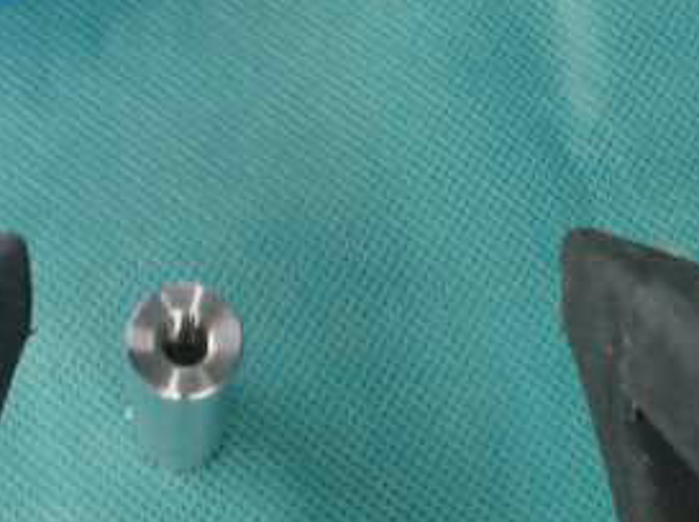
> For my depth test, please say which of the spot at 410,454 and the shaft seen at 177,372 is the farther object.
the spot at 410,454
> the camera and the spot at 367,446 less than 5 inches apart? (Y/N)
N
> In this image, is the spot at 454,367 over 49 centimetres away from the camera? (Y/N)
N
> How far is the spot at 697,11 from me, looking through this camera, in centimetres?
22.6 centimetres
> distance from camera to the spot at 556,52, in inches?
8.7 inches
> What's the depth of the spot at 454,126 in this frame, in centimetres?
21.8 centimetres
